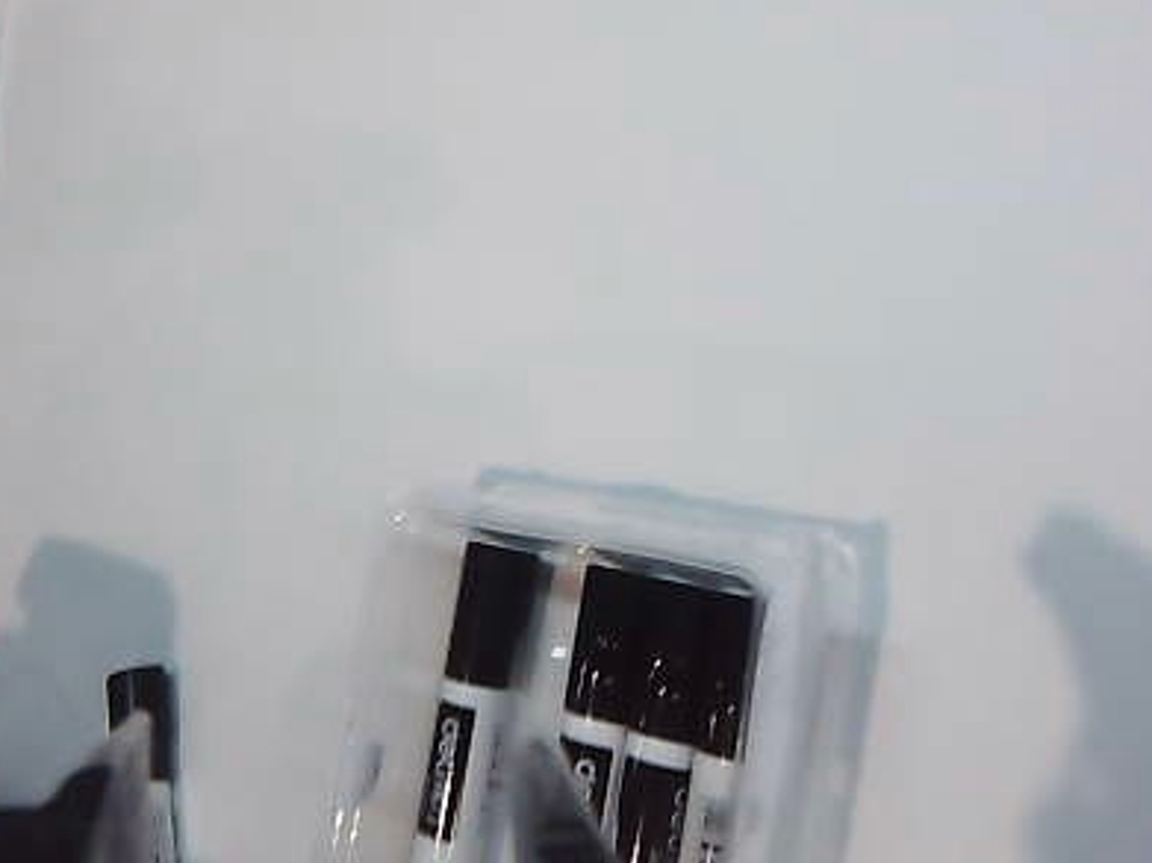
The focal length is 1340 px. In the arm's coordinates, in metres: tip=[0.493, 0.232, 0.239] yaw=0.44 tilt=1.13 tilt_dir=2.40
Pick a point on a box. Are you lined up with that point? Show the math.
Box: at (832, 696)
Going straight down, the gripper lands at: (1104, 852)
Offset right in the picture ≈ -0.045 m
Offset up in the picture ≈ 0.028 m
Picture right, in the arm's axes = (cos(yaw), sin(yaw)) = (cos(0.44), sin(0.44)) = (0.905, 0.426)
Picture up, in the arm's axes = (-sin(yaw), cos(yaw)) = (-0.426, 0.905)
Move = offset right × picture right + offset up × picture up = -0.045 × (0.905, 0.426) + 0.028 × (-0.426, 0.905) = (-0.053, 0.006) m
Target = tip + move = (0.493, 0.232) + (-0.053, 0.006) = (0.440, 0.238) m
Length of the move = √((-0.053)² + 0.006²) = 0.053 m
Lined up (within 0.02 m)? 0.053 ≥ 0.02, so no
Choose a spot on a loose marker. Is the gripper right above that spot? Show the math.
Loose marker: at (145, 699)
Going straight down, the gripper lands at: (1104, 852)
Offset right in the picture ≈ -0.241 m
Offset up in the picture ≈ 0.037 m
Picture right, in the arm's axes = (cos(yaw), sin(yaw)) = (cos(0.44), sin(0.44)) = (0.905, 0.426)
Picture up, in the arm's axes = (-sin(yaw), cos(yaw)) = (-0.426, 0.905)
Move = offset right × picture right + offset up × picture up = -0.241 × (0.905, 0.426) + 0.037 × (-0.426, 0.905) = (-0.234, -0.069) m
Target = tip + move = (0.493, 0.232) + (-0.234, -0.069) = (0.259, 0.163) m
Length of the move = √((-0.234)² + (-0.069)²) = 0.244 m
Lined up (within 0.02 m)? 0.244 ≥ 0.02, so no
